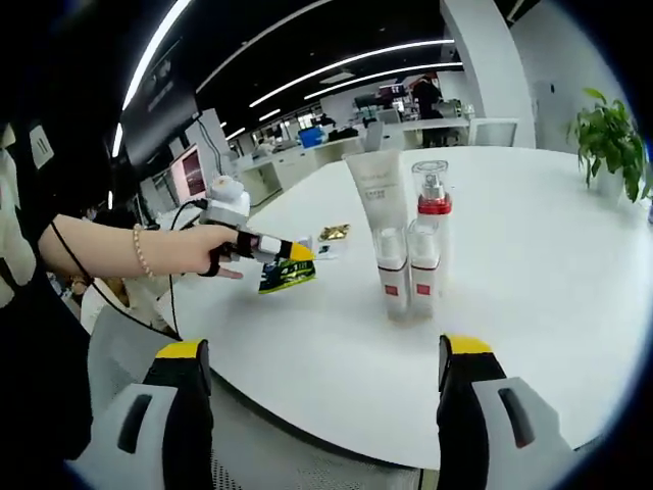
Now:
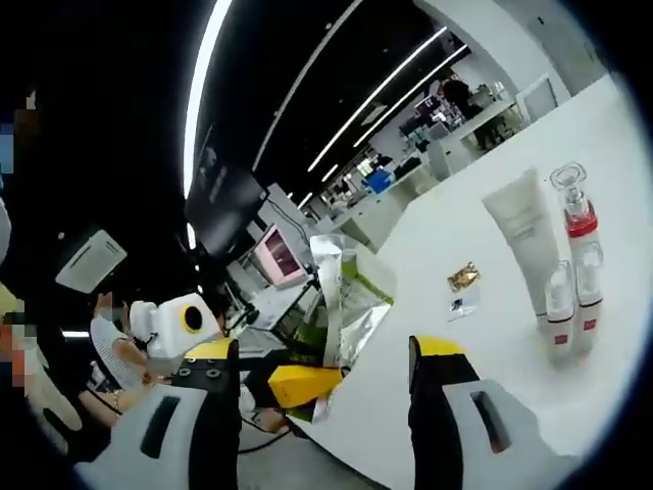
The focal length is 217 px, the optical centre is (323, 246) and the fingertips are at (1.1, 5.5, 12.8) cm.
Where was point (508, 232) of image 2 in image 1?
[362, 189]
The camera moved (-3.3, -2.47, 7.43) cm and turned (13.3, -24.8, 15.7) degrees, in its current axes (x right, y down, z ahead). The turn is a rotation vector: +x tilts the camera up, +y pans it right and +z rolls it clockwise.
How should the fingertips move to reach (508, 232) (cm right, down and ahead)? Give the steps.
In image 1: (362, 189)
Lens distortion: too large to triangulate
Depth ≈ 13.5 cm
Right of the camera ≈ 16.0 cm
Down from the camera ≈ -1.2 cm
Offset = (right, down, depth) - fingertips = (16.0, -1.2, 13.5) - (1.1, 5.5, 12.8) = (14.9, -6.7, 0.7) cm
Would the fingertips close on that exact spot? no
